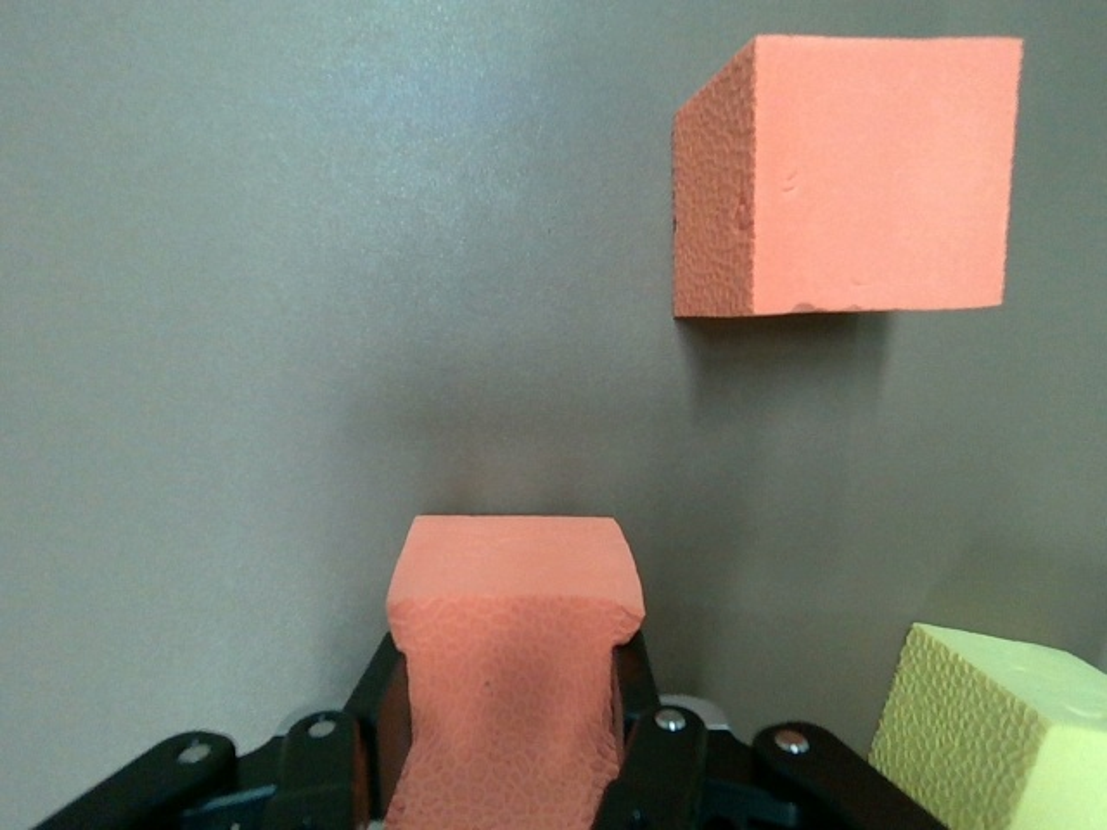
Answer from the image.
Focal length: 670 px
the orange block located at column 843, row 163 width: 5.7 cm.
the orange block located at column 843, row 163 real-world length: 8.1 cm.
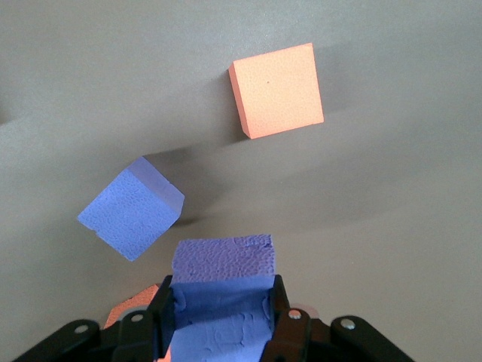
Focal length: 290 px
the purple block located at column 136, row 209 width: 7.6 cm.
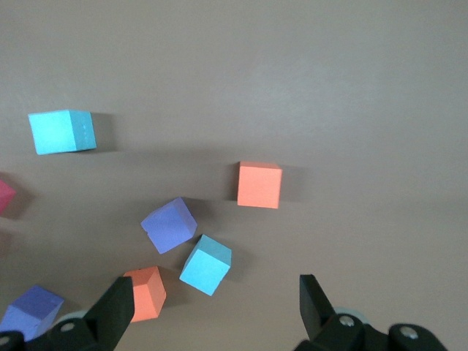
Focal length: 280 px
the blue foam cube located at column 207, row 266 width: 6.3 cm.
